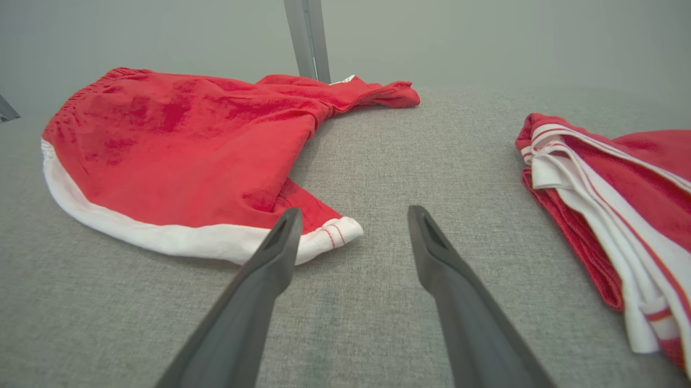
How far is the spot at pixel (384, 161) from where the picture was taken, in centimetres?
21.2 centimetres
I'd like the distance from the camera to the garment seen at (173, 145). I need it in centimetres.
24.1 centimetres
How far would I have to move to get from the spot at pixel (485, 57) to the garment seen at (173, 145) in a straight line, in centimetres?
61.1 centimetres
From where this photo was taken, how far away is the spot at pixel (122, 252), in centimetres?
16.9 centimetres
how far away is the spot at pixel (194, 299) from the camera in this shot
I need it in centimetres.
14.4 centimetres
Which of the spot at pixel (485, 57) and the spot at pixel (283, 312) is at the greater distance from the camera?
The spot at pixel (485, 57)
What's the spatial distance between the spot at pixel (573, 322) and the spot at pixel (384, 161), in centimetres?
14.6 centimetres
